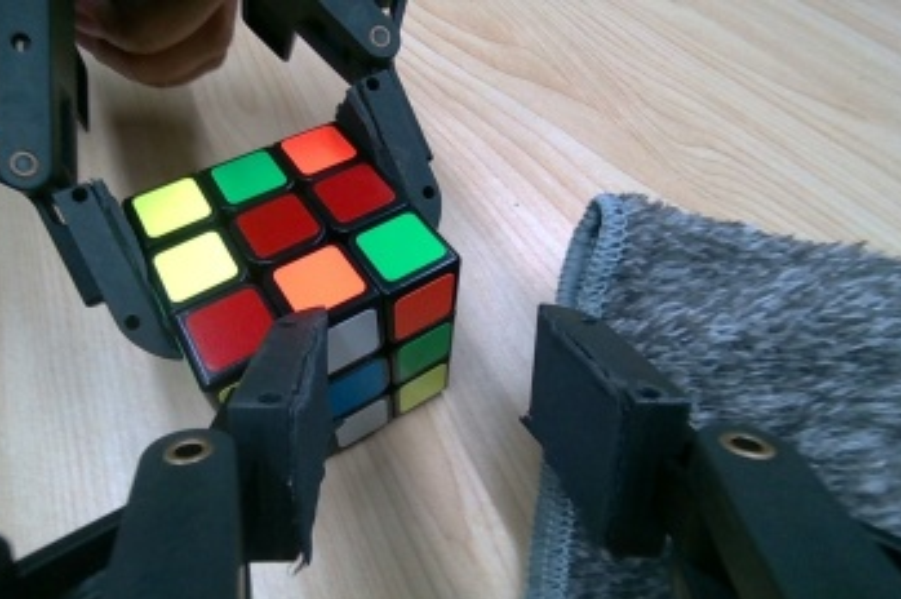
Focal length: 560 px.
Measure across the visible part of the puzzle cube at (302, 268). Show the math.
Actual size ~ 7.6 cm
Edge pixels: (245, 154), (380, 424)
Size in pixels = sqrt((380 - 245)**2 + (424 - 154)**2) = 302 px
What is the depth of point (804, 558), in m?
0.049
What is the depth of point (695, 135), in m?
0.227
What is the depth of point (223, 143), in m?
0.227
